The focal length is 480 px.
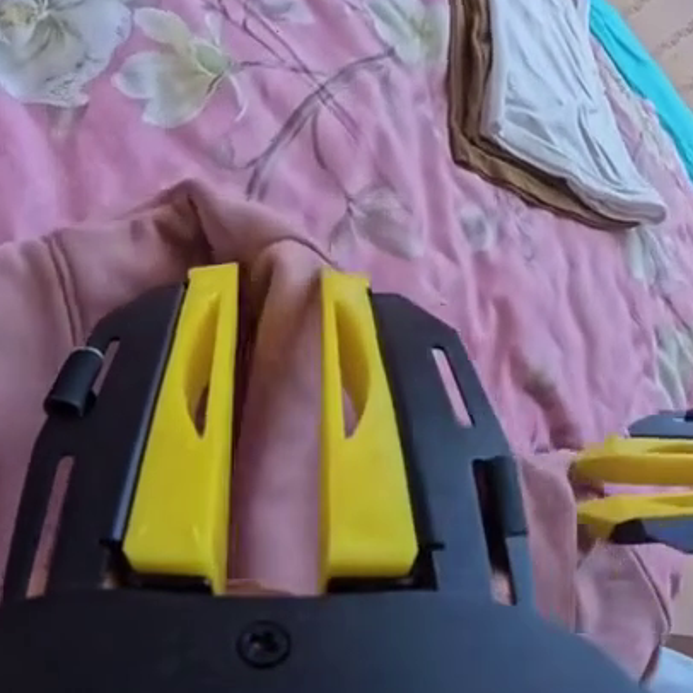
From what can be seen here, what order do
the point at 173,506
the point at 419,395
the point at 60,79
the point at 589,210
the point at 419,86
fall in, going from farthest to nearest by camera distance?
1. the point at 589,210
2. the point at 419,86
3. the point at 60,79
4. the point at 419,395
5. the point at 173,506

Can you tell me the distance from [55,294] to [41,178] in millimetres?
66

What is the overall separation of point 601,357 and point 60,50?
1.422 feet

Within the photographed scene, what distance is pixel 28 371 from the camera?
149 mm

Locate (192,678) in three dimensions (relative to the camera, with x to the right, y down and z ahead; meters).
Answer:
(-0.016, 0.039, 0.047)

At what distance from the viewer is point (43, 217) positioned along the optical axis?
17.9cm

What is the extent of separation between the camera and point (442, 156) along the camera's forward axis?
32.7 cm

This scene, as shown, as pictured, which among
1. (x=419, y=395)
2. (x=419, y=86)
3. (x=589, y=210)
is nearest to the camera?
(x=419, y=395)

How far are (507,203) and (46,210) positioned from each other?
12.66 inches

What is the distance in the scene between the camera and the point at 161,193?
200 mm

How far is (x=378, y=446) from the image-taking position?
3.22 inches

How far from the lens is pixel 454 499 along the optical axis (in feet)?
0.249

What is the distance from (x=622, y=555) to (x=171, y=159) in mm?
411

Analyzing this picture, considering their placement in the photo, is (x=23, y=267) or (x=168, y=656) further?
(x=23, y=267)

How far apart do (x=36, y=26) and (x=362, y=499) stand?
0.270 meters

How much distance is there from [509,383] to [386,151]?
17.2 centimetres

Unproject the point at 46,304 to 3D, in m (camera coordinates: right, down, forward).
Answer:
(-0.112, -0.013, 0.158)

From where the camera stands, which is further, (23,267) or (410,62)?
(410,62)

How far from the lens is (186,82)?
0.223 meters

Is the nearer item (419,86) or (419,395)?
(419,395)

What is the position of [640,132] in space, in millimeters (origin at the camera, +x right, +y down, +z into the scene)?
(416, -274, 553)

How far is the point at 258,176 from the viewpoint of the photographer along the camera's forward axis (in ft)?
0.785

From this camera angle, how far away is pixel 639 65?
65.3cm
